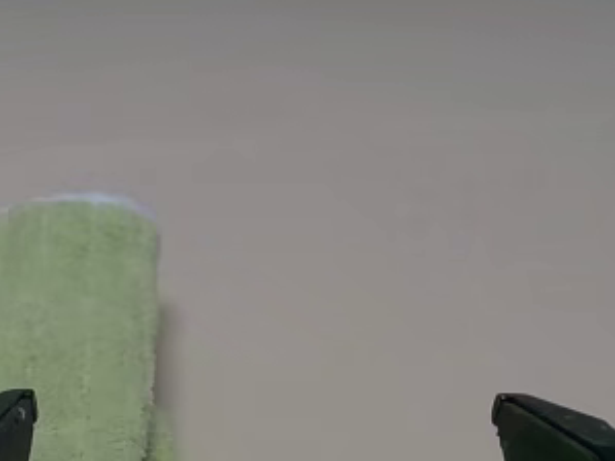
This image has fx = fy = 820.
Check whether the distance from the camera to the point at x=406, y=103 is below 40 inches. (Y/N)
Y
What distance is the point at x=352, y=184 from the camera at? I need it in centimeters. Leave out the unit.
39.9
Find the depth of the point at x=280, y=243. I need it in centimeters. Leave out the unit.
34.5
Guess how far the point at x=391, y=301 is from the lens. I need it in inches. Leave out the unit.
12.1
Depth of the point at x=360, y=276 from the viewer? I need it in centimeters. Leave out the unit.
32.3
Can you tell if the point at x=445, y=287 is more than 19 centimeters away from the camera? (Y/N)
Y
